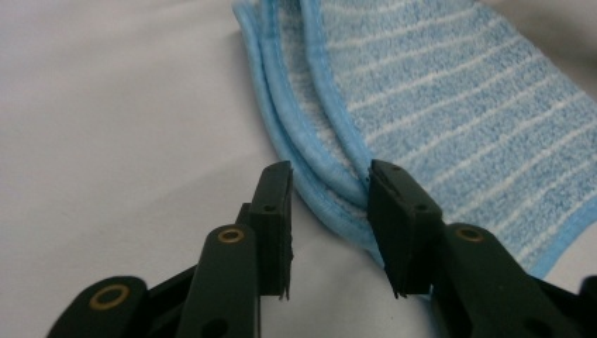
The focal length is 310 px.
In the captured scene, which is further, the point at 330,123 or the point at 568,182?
the point at 568,182

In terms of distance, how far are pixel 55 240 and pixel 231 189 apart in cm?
6.1

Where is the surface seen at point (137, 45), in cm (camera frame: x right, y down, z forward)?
(-7.6, -5.8, 14.3)

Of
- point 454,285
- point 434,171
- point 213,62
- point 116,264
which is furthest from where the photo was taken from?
point 213,62

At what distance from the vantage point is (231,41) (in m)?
0.155

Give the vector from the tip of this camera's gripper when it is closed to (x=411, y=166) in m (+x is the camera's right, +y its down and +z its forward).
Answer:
(0.036, -0.008, 0.011)

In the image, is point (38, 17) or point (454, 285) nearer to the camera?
point (454, 285)

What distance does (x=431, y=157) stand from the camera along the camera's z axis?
130 millimetres

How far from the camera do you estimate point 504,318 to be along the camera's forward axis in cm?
4.8

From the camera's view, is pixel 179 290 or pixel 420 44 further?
pixel 420 44

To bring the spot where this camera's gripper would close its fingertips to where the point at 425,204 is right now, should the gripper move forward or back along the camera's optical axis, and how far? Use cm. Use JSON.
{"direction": "back", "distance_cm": 4.1}

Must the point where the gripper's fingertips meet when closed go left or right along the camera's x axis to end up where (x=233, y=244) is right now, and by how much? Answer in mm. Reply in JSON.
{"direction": "left", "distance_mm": 24}

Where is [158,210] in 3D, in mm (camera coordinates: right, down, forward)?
(-53, 15, 114)

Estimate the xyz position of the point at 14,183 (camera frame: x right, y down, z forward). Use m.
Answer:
(-0.101, 0.005, 0.108)

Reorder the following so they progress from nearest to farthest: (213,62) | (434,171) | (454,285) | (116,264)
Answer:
1. (454,285)
2. (116,264)
3. (434,171)
4. (213,62)

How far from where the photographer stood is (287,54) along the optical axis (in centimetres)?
11.7

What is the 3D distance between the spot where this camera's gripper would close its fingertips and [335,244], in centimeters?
2.5

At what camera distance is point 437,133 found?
13.8cm

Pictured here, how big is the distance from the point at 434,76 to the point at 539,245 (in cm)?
8.9

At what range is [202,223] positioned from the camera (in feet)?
0.378

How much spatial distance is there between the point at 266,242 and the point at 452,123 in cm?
11.5

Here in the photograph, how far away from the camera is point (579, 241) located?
139mm

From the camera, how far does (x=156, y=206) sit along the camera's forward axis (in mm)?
114

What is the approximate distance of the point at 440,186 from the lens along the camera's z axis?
124 mm

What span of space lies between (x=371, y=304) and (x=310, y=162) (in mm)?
60

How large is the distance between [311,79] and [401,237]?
70mm
